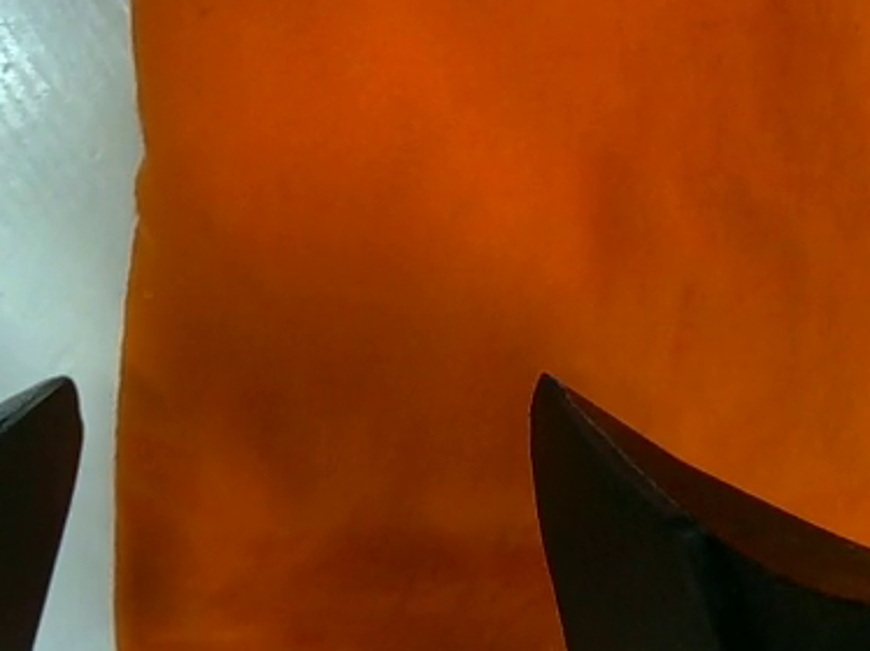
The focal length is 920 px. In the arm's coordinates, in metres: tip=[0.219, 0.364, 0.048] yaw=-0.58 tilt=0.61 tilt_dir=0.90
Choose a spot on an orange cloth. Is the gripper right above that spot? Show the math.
Orange cloth: pixel (617, 63)
Spot straight below the gripper: (299, 385)
Offset right in the picture ≈ 0.053 m
Offset up in the picture ≈ 0.054 m
Picture right, in the arm's axes = (cos(yaw), sin(yaw)) = (cos(-0.58), sin(-0.58)) = (0.836, -0.548)
Picture up, in the arm's axes = (-sin(yaw), cos(yaw)) = (0.548, 0.836)
Move = offset right × picture right + offset up × picture up = 0.053 × (0.836, -0.548) + 0.054 × (0.548, 0.836) = (0.074, 0.016) m
New position = tip + move = (0.219, 0.364) + (0.074, 0.016) = (0.293, 0.380) m
Length of the move = √(0.074² + 0.016²) = 0.076 m
Lined up (within 0.02 m)? 0.076 ≥ 0.02, so no
